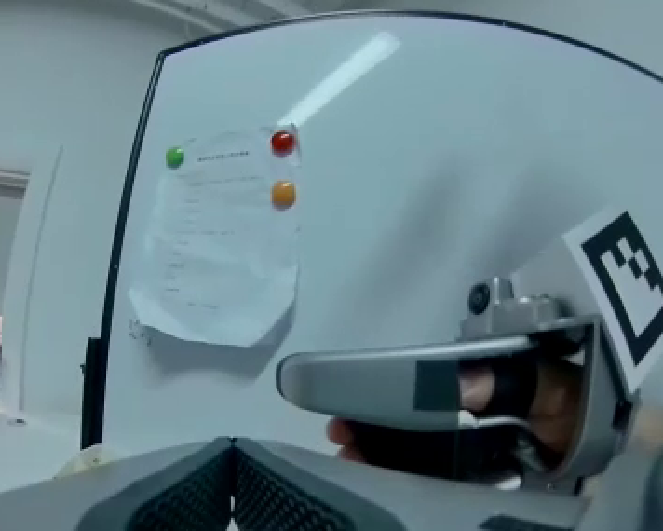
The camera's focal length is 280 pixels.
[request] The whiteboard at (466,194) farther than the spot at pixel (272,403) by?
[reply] Something like 1.9 inches.
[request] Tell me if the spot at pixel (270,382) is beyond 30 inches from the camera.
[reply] nope
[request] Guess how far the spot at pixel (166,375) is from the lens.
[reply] The depth is 11.6 inches.
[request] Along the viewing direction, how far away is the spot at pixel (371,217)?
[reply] I'd estimate 13.1 inches.
